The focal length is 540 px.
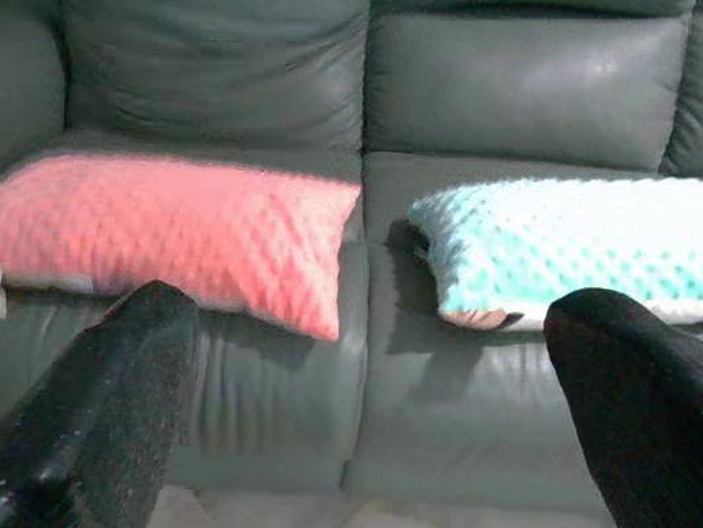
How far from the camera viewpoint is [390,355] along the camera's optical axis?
56.9cm

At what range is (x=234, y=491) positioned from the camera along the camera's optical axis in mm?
835

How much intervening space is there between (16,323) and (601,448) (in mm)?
609

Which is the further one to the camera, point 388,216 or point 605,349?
point 388,216

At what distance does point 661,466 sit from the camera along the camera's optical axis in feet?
0.233

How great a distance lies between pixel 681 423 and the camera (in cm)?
6.7

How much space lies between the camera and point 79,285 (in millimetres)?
540

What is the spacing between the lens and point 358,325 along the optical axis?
1.919 feet

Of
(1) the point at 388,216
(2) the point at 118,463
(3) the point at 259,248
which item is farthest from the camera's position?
(1) the point at 388,216

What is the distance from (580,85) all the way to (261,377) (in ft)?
2.377

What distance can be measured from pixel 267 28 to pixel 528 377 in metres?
0.671

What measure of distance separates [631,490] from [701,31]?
1092 millimetres

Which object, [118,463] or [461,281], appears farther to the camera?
[461,281]

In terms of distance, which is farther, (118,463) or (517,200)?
(517,200)

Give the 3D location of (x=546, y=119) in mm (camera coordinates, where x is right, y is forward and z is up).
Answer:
(326, 919, 242)

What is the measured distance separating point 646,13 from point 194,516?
111.1cm

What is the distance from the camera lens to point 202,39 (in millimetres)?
866

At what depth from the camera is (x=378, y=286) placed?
638 mm

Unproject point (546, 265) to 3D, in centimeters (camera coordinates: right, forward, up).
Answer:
(19.6, 55.3, -0.2)

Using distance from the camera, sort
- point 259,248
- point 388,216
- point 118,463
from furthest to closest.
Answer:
point 388,216
point 259,248
point 118,463

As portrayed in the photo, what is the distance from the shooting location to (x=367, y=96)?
96.0cm

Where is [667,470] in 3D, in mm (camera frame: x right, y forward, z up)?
(40, 70, -26)

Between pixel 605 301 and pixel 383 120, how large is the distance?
0.897 meters
